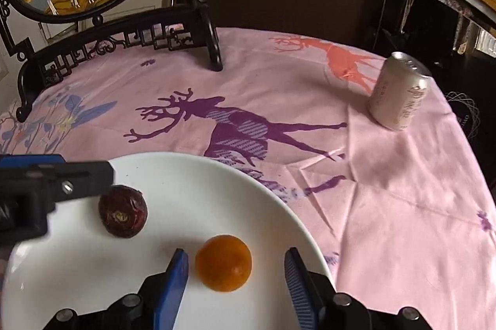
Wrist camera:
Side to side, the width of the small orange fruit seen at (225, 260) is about 3.5 cm.
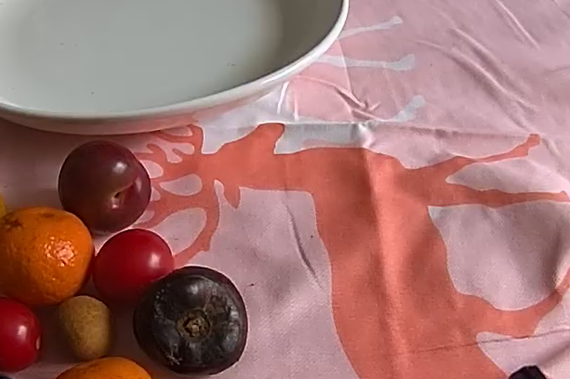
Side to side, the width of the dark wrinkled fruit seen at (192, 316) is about 4.1 cm.
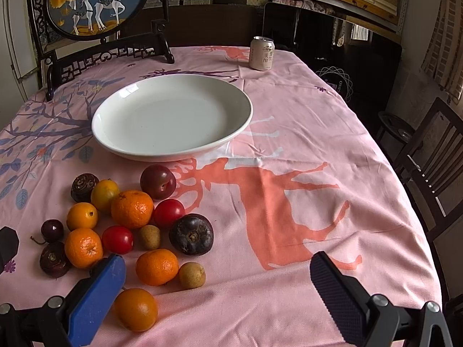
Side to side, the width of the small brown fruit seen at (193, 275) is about 2.2 cm.
